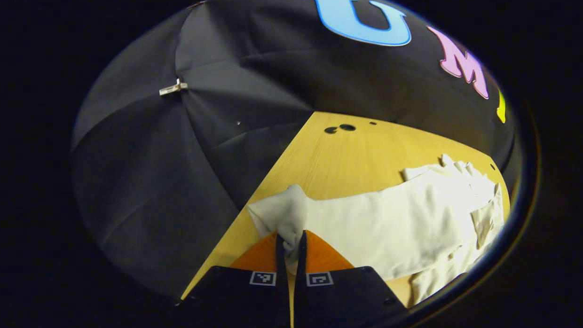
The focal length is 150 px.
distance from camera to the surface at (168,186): 37cm
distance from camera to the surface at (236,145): 54cm
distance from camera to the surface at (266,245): 11cm
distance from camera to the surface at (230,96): 45cm
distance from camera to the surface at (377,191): 22cm
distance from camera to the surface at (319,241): 11cm
